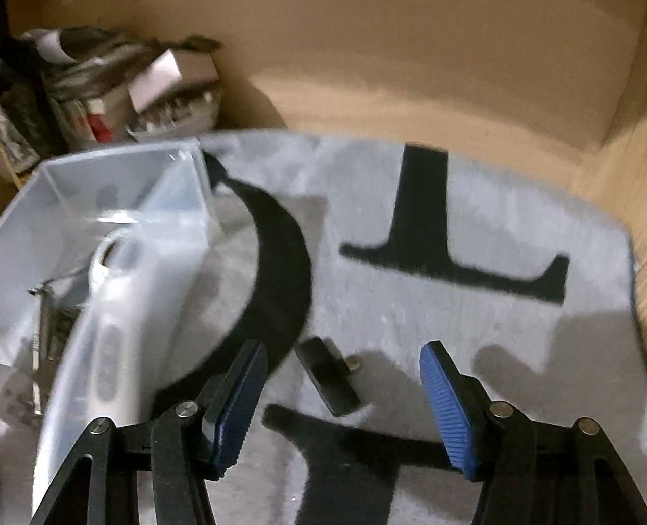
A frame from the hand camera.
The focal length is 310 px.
Point <447, 499> and point <430, 144>: distance? Give it in millimetres. Tell me briefly.
It's about 304mm.
Locate any bin and estimate the distance from the camera (millimetres). Not visible? Then just say "not visible".
<182, 177>, 169mm
Tell me if the small black adapter is beyond 70mm from the camera. Reply YES or NO. Not visible? Then just say "not visible".
YES
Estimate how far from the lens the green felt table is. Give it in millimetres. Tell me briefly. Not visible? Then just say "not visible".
not visible
